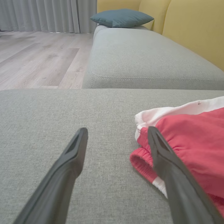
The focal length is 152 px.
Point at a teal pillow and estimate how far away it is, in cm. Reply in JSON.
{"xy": [121, 17], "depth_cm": 138.9}
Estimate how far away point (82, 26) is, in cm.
318.4
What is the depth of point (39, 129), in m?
0.220
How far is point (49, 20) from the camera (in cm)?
305.0
